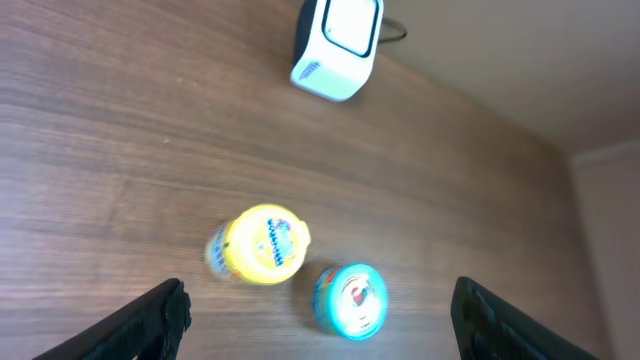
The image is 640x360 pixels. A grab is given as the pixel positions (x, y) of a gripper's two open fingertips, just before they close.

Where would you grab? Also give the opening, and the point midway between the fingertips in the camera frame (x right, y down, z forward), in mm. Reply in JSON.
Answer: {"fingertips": [[343, 346], [345, 256]], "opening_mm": 90, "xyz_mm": [25, 126, 343]}

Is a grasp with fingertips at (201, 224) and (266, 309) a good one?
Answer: No

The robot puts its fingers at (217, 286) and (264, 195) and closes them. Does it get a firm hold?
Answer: Yes

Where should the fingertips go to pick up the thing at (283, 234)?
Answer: [[246, 198], [269, 298]]

